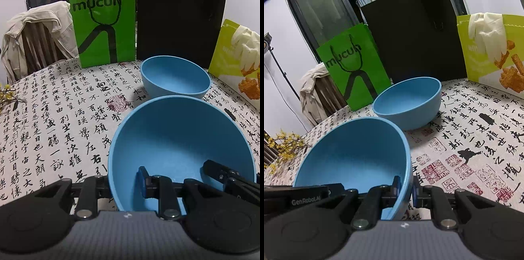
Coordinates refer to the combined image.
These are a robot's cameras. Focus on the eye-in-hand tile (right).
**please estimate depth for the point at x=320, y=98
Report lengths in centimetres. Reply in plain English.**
Roughly 114.5 centimeters.

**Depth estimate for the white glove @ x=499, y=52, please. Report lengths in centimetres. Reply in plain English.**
Somewhere near 23.8 centimeters.

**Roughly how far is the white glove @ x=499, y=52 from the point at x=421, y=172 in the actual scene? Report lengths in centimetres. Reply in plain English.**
The distance is about 31.3 centimeters.

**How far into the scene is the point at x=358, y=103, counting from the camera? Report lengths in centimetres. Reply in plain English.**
Close to 53.1 centimeters.

